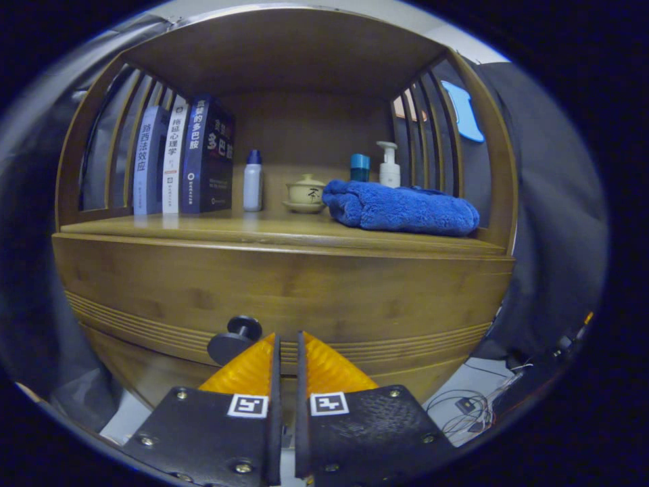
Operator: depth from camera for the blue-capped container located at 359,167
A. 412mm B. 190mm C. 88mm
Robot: A
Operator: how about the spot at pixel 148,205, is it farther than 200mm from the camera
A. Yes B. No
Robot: A
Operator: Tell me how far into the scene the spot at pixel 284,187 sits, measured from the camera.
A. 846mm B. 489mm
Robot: B
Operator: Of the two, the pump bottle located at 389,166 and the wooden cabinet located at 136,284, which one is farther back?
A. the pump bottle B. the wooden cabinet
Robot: A
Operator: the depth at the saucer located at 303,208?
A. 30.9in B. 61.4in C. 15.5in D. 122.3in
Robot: C
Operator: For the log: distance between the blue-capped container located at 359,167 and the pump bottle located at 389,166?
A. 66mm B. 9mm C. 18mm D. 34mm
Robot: A
